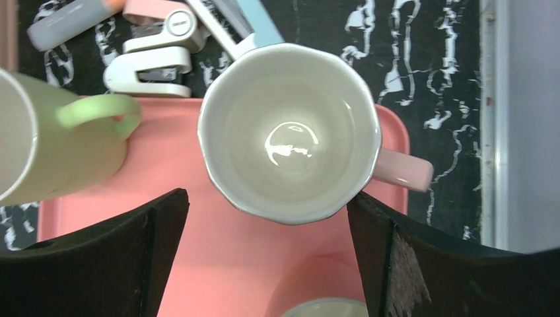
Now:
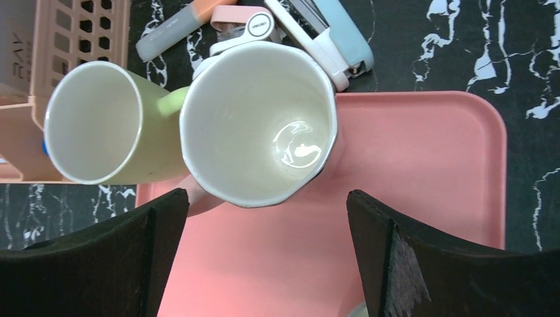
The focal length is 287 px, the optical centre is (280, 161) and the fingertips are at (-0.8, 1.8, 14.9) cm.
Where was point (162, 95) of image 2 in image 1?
[64, 103]
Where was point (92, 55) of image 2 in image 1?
out of view
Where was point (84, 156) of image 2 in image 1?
out of view
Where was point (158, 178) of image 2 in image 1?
[66, 193]
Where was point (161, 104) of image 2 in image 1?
[62, 114]
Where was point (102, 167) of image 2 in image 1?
out of view
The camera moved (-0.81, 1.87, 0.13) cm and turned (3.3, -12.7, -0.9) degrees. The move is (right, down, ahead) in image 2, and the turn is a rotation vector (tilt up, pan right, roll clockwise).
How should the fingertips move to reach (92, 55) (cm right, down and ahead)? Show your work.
Match in image 1: out of view, so can't triangulate
Estimated depth ≈ 27.3 cm
Right of the camera ≈ -18.2 cm
Down from the camera ≈ -10.2 cm
From the fingertips = (right, down, depth) - fingertips = (-18.2, -10.2, 27.3) - (-0.8, 1.8, 14.9) = (-17.4, -12.0, 12.4) cm
Between the fingers? no
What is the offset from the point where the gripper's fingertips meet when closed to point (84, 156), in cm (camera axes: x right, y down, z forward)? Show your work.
Match in image 1: out of view, so can't triangulate
Estimated depth ≈ 20.9 cm
Right of the camera = (x - centre x) · depth / focal length = (84 - 280) · 20.9 / 287 = -14.3 cm
Down from the camera = (y - centre y) · depth / focal length = (156 - 161) · 20.9 / 287 = -0.4 cm
From the fingertips = (right, down, depth) - fingertips = (-14.3, -0.4, 20.9) - (-0.8, 1.8, 14.9) = (-13.5, -2.2, 6.0) cm
Between the fingers? no
